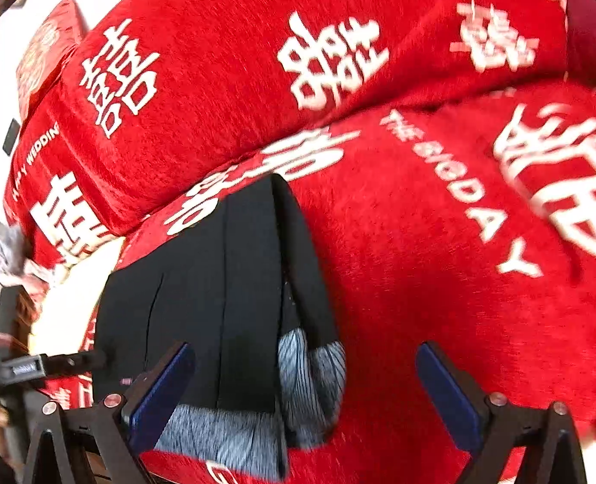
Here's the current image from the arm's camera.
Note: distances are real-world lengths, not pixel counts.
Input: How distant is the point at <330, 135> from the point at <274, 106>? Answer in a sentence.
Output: My estimate is 0.115 m.
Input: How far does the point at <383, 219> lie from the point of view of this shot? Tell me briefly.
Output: Somewhere near 0.235 m.
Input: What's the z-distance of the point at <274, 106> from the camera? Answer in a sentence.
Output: That's 0.431 m.
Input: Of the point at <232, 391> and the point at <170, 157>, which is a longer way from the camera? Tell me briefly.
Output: The point at <170, 157>, I'd say.
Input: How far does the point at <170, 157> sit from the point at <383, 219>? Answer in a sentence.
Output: It's about 0.462 m.
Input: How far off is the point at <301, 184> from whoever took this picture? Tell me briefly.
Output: Roughly 0.339 m.
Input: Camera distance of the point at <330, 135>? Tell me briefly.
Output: About 0.422 m.
